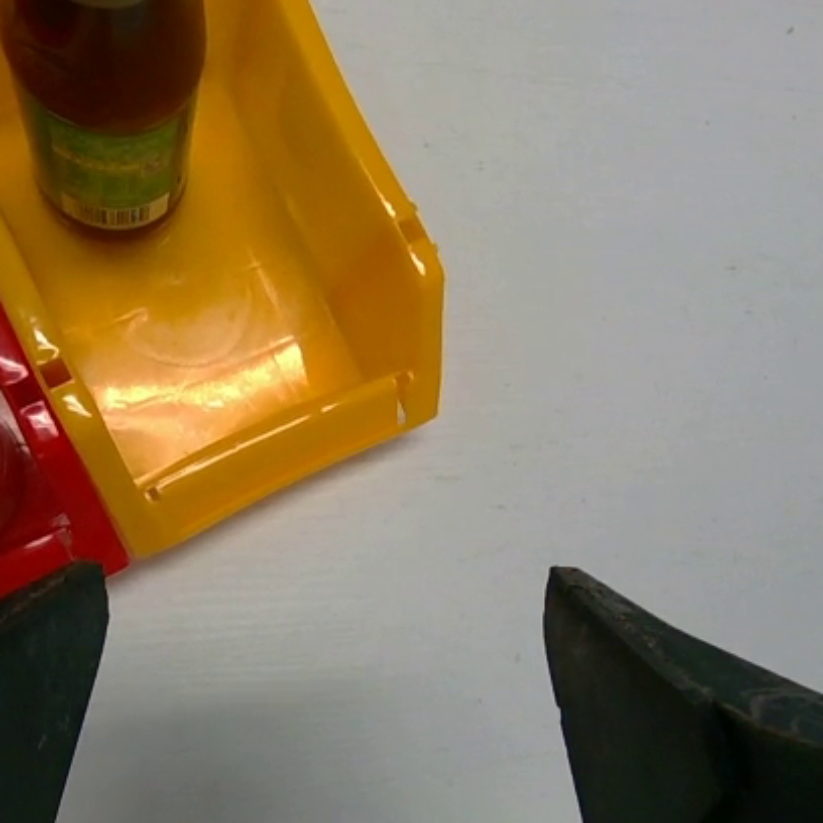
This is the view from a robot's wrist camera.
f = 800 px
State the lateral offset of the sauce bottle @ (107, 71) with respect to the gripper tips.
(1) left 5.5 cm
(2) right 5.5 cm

1

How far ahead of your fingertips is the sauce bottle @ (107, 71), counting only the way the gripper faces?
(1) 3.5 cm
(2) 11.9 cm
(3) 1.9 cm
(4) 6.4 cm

2

